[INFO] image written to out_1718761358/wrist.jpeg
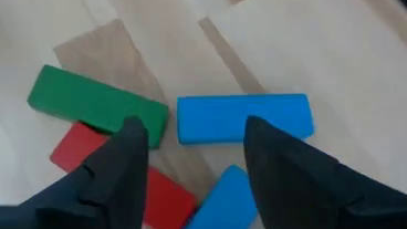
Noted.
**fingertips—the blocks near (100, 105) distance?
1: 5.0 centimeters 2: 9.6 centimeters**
2

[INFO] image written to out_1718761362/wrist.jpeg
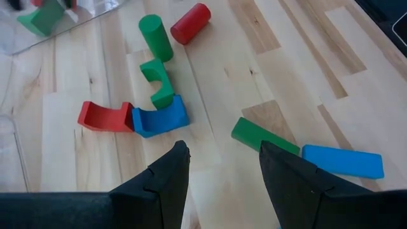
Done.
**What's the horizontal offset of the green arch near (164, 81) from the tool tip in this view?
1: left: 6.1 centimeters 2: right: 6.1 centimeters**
1

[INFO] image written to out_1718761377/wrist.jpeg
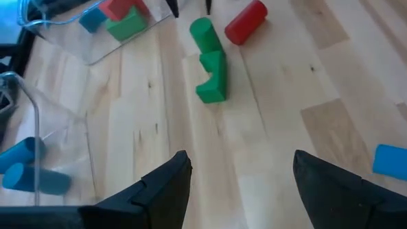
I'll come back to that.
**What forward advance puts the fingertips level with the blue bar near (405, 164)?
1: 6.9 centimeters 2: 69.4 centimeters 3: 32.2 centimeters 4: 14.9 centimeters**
1

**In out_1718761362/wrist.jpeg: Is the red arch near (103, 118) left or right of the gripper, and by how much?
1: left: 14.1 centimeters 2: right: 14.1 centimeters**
1

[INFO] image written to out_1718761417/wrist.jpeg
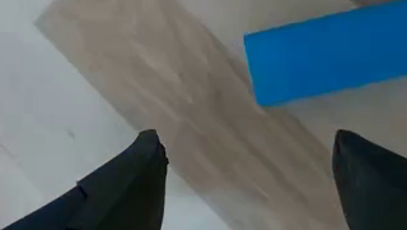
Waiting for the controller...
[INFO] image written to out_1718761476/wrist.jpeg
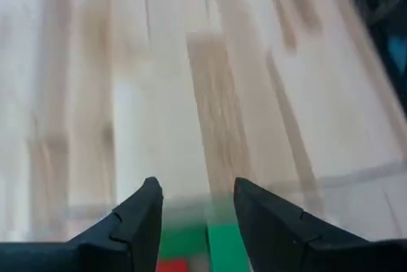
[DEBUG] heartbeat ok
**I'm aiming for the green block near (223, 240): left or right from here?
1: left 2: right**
2

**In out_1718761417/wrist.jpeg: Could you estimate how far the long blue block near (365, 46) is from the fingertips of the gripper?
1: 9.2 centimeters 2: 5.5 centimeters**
2

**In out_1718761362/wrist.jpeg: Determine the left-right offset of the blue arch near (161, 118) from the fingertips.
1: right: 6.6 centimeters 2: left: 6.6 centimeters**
2

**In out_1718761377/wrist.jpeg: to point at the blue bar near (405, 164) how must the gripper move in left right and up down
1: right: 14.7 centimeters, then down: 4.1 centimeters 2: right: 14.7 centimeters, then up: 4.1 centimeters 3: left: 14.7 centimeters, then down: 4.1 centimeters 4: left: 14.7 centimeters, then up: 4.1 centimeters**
1

